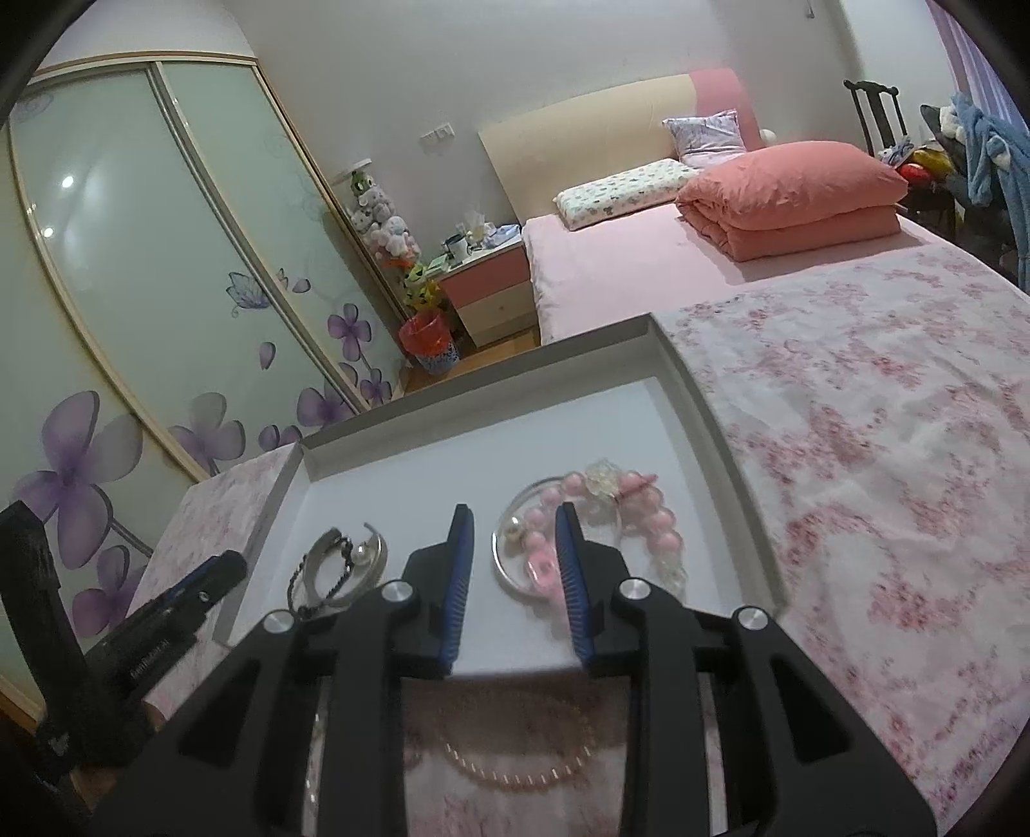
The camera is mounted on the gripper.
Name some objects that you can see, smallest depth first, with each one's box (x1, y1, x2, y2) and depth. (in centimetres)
silver bangle: [491, 476, 622, 601]; 20.5 cm
silver bangle: [303, 523, 388, 609]; 22.2 cm
black bracelet: [287, 529, 355, 621]; 24.8 cm
white tray: [215, 317, 785, 677]; 24.8 cm
white patterned pillow: [554, 159, 700, 230]; 136.5 cm
white patterned pillow: [663, 109, 747, 169]; 141.9 cm
pink nightstand: [439, 236, 537, 347]; 186.1 cm
red trash bin: [398, 308, 459, 375]; 190.2 cm

